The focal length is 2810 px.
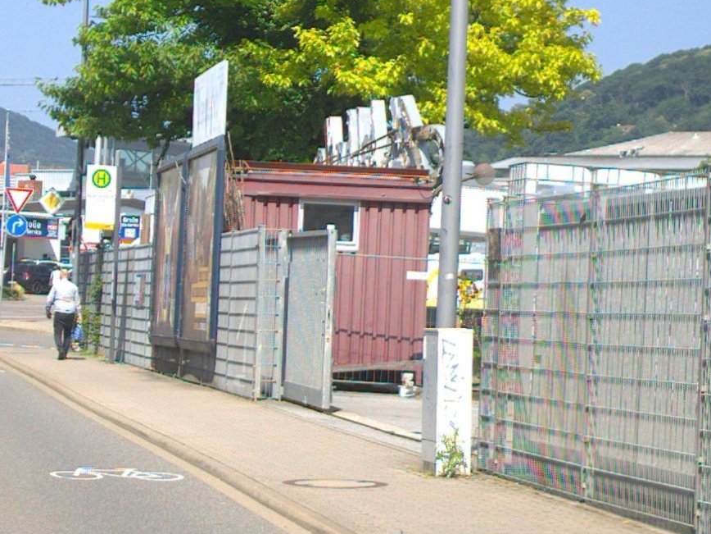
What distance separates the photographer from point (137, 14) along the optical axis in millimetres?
52350

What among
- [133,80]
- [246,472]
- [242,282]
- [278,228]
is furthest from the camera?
[133,80]

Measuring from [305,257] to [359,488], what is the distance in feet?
46.9

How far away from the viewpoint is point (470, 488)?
19.5 m

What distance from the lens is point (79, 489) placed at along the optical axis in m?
19.2

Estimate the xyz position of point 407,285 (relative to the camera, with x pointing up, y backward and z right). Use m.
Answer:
(-0.26, -40.84, 0.75)

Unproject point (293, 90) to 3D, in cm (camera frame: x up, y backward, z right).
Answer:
(327, -5262, -116)

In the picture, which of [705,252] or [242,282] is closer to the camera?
[705,252]

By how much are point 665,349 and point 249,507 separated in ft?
9.82

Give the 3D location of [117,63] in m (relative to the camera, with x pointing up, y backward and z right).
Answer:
(3.80, -52.71, -4.47)

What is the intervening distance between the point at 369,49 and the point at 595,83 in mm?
5162

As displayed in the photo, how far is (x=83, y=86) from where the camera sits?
55617 mm

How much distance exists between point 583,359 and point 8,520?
4.46m

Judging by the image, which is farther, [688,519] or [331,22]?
[331,22]

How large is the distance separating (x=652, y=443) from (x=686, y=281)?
1.13 meters

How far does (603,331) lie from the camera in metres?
20.3

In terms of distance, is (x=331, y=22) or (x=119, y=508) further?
(x=331, y=22)

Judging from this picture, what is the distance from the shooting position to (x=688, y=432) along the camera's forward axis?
16614 millimetres

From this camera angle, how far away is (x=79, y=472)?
21.0m

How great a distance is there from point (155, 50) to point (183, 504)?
34.3m

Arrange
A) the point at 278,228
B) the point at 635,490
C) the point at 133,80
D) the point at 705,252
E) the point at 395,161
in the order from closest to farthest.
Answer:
the point at 705,252
the point at 635,490
the point at 278,228
the point at 395,161
the point at 133,80

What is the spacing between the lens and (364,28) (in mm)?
50689

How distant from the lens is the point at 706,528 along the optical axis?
1613 cm
